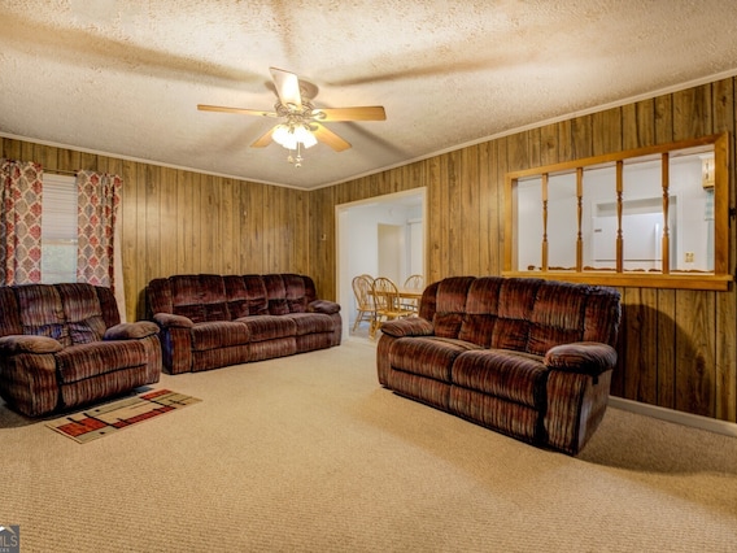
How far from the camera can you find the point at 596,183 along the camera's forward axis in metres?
6.10

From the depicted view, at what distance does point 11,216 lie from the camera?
3.63 metres

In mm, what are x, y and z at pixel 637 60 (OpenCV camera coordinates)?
(1709, -1377, 2552)

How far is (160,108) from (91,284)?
6.40 ft

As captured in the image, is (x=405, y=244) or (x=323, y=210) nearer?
(x=323, y=210)

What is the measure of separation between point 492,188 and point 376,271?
4.27 m

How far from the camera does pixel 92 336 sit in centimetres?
346

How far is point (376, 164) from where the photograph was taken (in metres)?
4.94

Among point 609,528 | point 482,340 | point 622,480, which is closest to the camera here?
point 609,528

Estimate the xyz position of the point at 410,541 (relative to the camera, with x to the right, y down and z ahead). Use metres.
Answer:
(0.16, 1.05, 1.55)

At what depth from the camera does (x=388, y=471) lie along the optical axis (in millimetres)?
2079

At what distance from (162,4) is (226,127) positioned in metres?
1.70

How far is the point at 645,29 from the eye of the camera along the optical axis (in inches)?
87.4

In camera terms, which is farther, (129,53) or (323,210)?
(323,210)

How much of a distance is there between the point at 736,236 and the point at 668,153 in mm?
738

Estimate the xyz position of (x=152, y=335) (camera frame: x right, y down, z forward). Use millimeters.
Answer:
(-1932, 526, 3382)

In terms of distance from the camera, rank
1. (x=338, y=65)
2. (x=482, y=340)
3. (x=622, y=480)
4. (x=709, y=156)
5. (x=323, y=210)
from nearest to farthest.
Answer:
(x=622, y=480), (x=338, y=65), (x=482, y=340), (x=709, y=156), (x=323, y=210)

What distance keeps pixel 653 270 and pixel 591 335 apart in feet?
3.26

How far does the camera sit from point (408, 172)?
15.9 ft

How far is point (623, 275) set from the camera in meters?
3.16

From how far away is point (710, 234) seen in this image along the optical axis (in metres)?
4.98

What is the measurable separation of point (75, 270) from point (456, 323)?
404cm

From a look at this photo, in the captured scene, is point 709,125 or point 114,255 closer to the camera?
point 709,125
